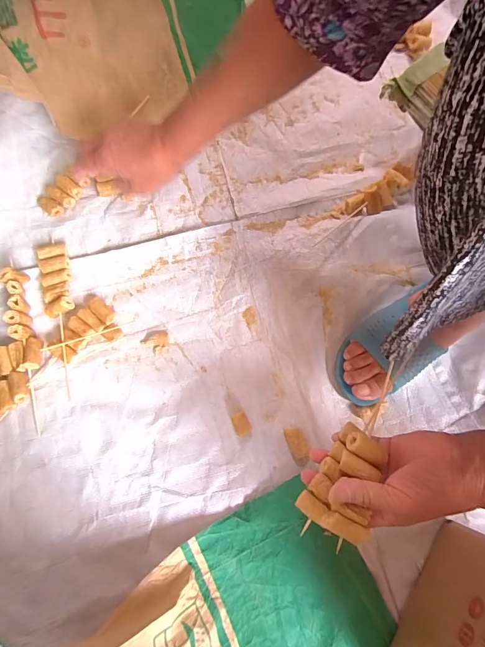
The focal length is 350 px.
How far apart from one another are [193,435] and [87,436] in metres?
0.133

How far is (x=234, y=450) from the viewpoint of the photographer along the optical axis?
443 millimetres

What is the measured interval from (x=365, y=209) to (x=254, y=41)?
0.290 meters

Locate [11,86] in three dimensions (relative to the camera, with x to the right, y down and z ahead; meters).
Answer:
(-0.295, -0.302, 0.444)

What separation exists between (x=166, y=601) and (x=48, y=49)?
74.7cm

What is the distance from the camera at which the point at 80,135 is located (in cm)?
53.3

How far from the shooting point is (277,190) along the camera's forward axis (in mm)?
539

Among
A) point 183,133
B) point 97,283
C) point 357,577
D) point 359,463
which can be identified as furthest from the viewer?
point 97,283

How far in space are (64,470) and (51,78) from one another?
57.0cm

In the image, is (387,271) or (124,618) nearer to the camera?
(124,618)

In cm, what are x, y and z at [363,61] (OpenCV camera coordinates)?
(9.5, -20.6, 27.4)

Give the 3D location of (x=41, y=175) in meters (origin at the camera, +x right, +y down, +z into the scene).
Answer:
(-0.309, -0.227, 0.533)

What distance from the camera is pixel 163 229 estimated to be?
1.675 feet

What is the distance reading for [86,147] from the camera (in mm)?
406

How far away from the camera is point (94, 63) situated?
525mm

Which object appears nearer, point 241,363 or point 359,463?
point 359,463

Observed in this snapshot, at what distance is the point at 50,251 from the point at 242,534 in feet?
1.455

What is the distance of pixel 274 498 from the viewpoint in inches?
16.69

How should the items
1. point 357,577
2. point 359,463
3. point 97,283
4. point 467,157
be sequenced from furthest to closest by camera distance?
1. point 97,283
2. point 357,577
3. point 359,463
4. point 467,157

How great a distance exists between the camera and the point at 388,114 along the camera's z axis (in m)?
0.561

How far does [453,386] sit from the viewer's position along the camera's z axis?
468 millimetres

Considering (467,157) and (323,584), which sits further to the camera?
(323,584)

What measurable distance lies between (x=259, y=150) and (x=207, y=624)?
628 millimetres
